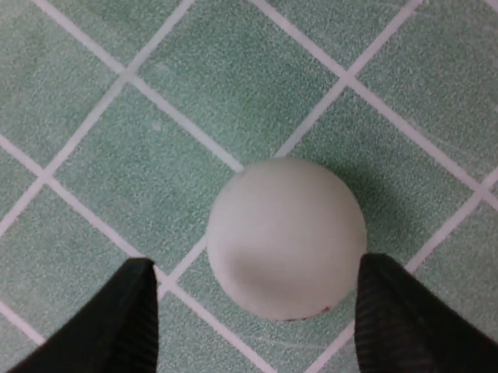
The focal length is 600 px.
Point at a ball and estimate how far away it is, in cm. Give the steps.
Position in the image: (288, 224)
Edges: (286, 158), (286, 320)
Size in pixels = 320 - 158 = 162 px
Physical size: about 4.1 cm
Distance = focal length * physical size / size in pixels = 600 * 4.1 / 162 = 15.2 cm
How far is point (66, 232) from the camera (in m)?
0.181
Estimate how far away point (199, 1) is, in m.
0.172
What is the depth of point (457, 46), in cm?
16.7
